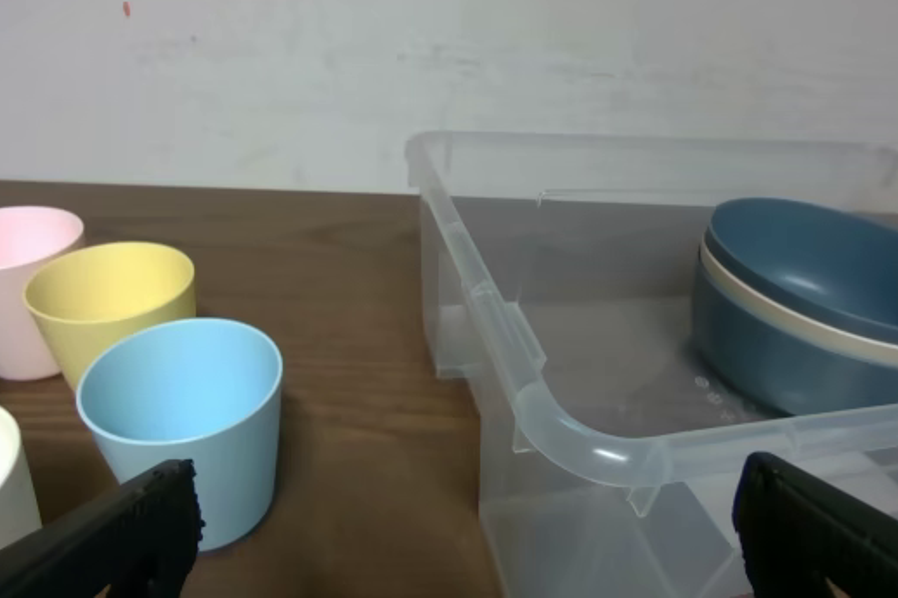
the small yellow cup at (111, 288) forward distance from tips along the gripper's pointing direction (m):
0.210
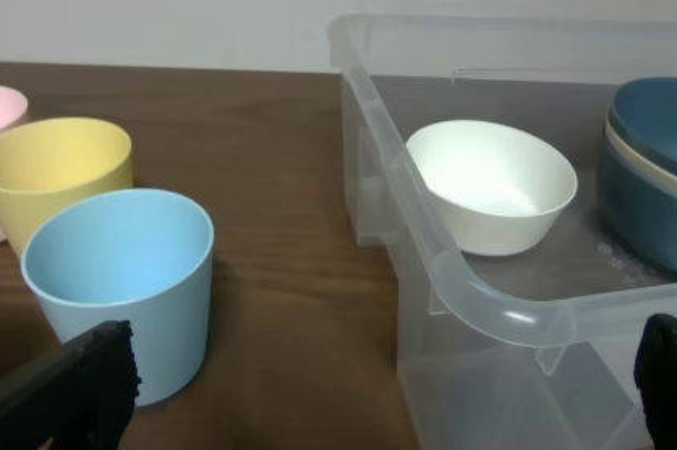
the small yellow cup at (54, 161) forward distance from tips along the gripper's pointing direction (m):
0.210
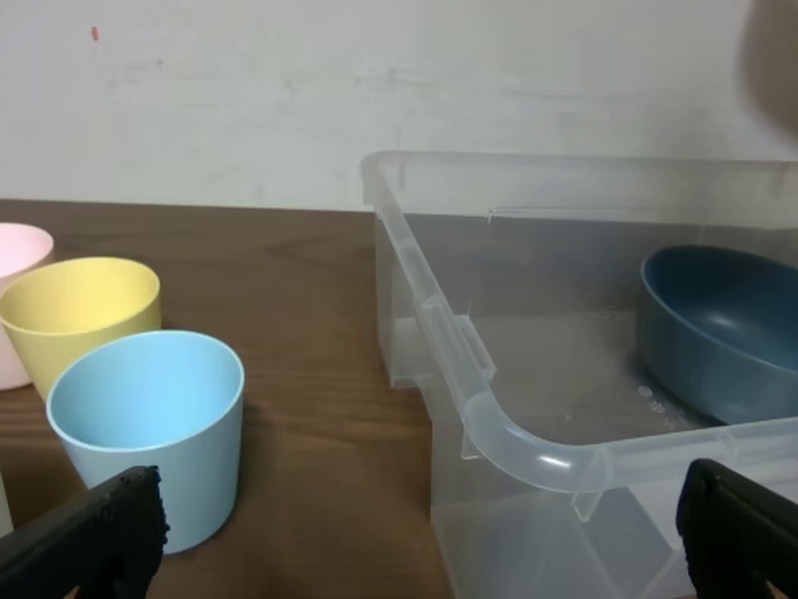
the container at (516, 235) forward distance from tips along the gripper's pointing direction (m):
0.325
